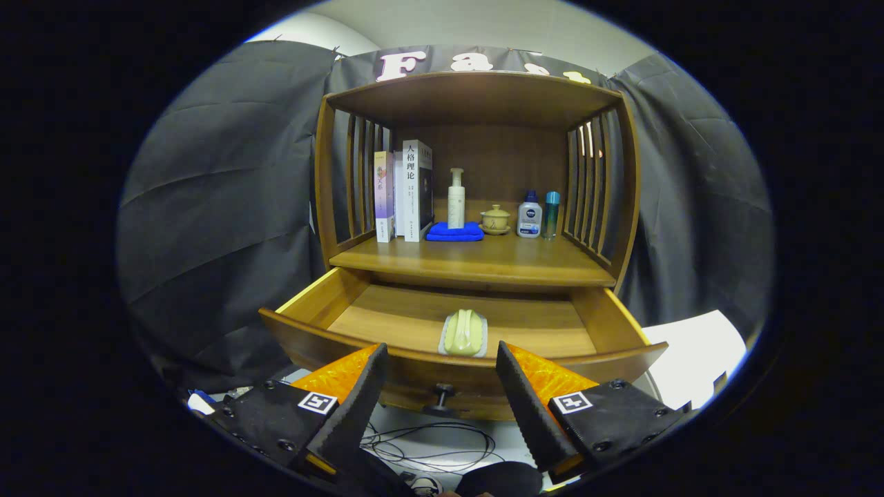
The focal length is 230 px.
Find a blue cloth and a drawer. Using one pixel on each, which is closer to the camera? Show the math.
Blue cloth: pixel (467, 233), depth ≈ 52.4 cm
Drawer: pixel (354, 311), depth ≈ 42.2 cm
Comparison: 42.2 < 52.4
Closer: drawer
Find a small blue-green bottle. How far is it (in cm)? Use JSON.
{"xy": [550, 211], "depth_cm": 53.2}
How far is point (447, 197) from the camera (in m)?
0.649
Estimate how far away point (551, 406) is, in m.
0.065
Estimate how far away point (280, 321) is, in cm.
20.6
